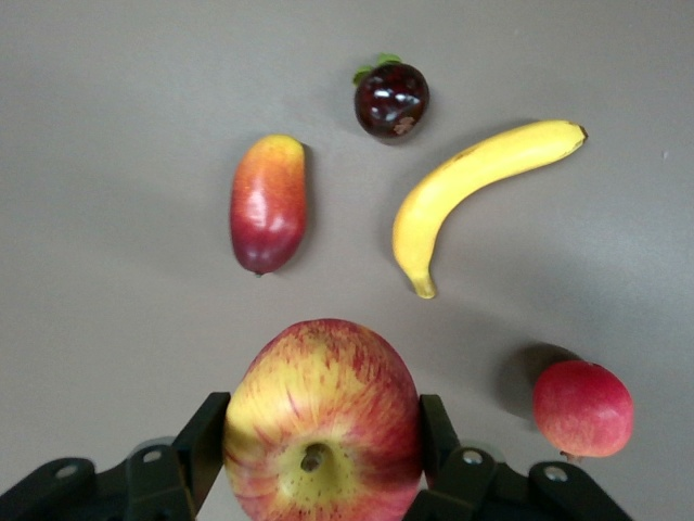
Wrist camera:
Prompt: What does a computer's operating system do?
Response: It manages the computer's hardware and lets other programs run on it.

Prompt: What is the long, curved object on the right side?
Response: A banana

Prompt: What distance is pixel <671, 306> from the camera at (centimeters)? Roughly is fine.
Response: 37

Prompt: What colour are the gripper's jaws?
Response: Black

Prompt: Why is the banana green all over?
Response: The banana isn't green all over; it is mostly yellow.

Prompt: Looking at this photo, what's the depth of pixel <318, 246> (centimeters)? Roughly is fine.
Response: 40

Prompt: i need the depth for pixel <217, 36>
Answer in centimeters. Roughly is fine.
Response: 38

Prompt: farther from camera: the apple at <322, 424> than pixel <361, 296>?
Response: nope

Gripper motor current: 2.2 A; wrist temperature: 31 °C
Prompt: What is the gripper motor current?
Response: The gripper motor current is 2.2 A.

